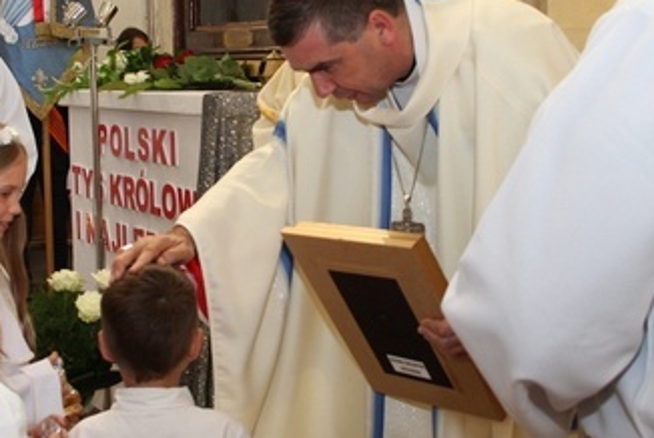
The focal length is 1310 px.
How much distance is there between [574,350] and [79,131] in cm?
495

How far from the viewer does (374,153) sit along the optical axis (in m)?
3.15

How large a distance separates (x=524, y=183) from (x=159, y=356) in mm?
1265

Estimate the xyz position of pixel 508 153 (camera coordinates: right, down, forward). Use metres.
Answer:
(0.39, -0.14, 2.86)

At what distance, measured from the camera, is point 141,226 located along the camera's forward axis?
567 centimetres

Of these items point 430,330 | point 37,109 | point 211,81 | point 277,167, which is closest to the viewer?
point 430,330

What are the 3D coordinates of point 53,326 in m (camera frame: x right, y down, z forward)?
(-0.93, 0.37, 4.46)

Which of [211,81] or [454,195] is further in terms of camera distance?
[211,81]

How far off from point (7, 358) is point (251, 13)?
371cm

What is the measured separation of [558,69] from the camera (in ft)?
9.57

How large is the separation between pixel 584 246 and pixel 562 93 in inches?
7.7

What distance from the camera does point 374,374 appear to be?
2776mm

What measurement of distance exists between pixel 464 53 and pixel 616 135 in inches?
54.3

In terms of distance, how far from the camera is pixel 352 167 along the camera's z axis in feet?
10.5

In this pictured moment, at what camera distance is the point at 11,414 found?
2.35 m

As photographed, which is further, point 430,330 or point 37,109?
point 37,109

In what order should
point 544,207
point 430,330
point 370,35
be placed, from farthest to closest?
point 370,35 → point 430,330 → point 544,207

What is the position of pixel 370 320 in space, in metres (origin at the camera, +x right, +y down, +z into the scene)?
(0.08, 0.20, 2.61)

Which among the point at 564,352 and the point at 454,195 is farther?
the point at 454,195

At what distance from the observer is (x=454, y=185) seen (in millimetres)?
2954

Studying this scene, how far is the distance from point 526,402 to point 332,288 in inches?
34.4

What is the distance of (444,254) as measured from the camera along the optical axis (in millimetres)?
2998

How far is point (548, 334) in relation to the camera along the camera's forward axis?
5.34 feet
